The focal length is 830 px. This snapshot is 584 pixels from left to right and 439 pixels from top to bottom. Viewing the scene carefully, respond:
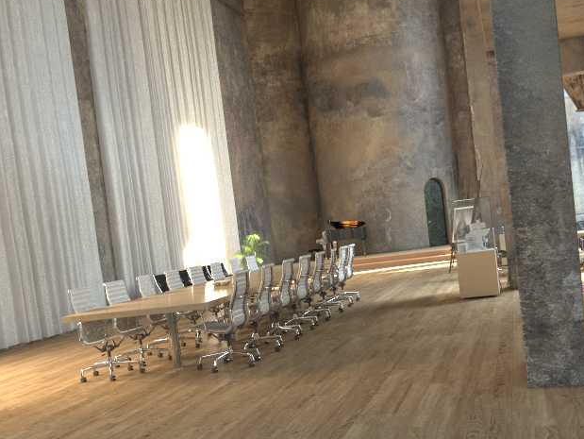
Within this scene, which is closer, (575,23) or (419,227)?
(575,23)

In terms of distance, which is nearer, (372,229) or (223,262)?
(223,262)

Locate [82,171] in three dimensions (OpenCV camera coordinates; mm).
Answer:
(-4041, -910, 16294)

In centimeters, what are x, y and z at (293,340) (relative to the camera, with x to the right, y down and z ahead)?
(2, 153, 1040)

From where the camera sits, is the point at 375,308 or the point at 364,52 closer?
the point at 375,308

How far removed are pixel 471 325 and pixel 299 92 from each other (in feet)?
68.2

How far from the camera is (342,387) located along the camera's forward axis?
690 cm

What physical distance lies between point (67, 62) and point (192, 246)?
20.6ft

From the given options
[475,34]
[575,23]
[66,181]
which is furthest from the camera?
[475,34]

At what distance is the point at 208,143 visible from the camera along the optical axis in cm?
2336

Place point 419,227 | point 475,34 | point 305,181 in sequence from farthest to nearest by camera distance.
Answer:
point 305,181 → point 419,227 → point 475,34

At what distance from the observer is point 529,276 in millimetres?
5979

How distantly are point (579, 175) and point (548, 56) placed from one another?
69.8ft

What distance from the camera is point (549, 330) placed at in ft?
19.5

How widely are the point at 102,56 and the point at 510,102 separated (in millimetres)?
13288

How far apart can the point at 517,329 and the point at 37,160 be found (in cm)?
942

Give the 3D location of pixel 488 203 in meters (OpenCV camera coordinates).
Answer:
(11.53, -0.92, 48.64)

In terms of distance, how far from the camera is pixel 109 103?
58.5 feet

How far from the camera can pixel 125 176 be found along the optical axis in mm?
18018

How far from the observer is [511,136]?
6.00 metres

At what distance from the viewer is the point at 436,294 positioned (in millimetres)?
14293

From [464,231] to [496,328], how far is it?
41367mm

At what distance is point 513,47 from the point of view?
5993 millimetres
